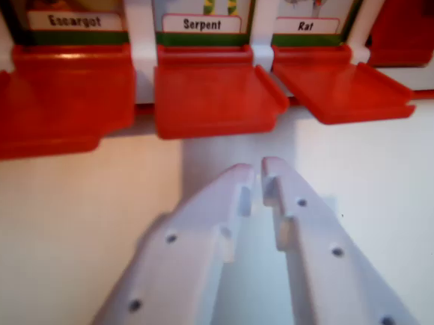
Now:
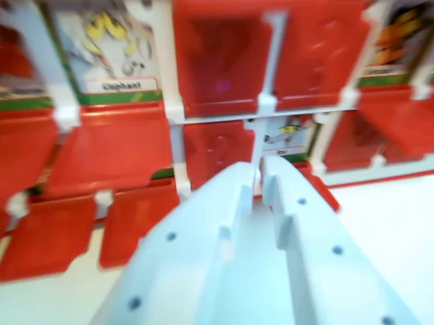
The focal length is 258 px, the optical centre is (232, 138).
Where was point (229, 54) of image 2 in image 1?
out of view
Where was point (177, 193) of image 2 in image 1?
[134, 70]
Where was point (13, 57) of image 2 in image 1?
out of view
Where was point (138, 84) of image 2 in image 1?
moved
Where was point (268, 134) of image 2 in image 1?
out of view
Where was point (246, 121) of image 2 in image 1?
out of view
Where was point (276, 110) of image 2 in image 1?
out of view
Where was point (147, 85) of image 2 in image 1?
moved
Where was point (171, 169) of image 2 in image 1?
[124, 29]
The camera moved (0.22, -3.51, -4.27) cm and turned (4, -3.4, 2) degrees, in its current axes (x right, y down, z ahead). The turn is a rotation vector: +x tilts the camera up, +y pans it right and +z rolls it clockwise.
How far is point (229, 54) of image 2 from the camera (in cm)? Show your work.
Same point in image 1: out of view, so can't triangulate
Estimated depth ≈ 7.4 cm
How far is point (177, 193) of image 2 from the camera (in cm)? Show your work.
Same point in image 1: (134, 70)
Lens distortion: small
Corrected for the turn = (134, 70) rotated by (-4, 3.4, -2) degrees = (151, 93)
Parallax in y = 93 - 193 = -100 px
Pixels from centre = 93 - 138 = -45 px
Depth = (focal length · move down - pixels from centre · move ahead) / parallax = (258 · (-3.51) - (-45) · (-4.27)) / (-100) = (-905.58 - 192.15) / (-100) = -1097.73 / (-100) = 11.0 cm
